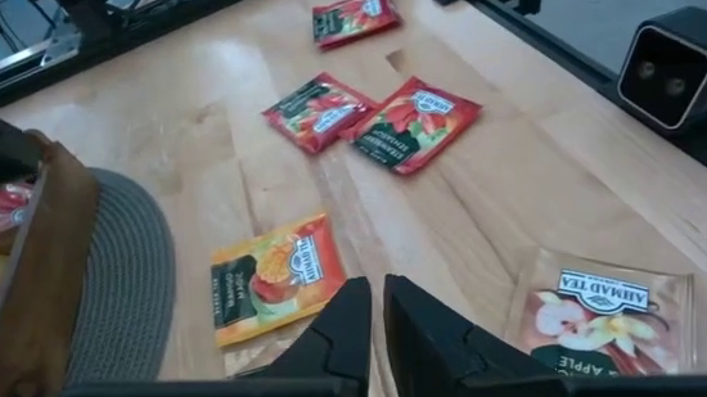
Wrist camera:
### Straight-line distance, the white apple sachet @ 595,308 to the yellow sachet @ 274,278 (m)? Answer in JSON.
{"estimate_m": 0.152}

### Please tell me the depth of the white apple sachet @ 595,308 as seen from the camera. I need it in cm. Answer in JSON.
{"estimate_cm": 17.3}

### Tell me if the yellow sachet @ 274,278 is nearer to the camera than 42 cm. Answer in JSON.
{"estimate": true}

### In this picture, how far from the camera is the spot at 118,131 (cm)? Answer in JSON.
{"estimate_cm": 38.2}

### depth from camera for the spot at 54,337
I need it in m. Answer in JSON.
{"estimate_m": 0.220}

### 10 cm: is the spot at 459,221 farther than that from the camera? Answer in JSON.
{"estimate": true}

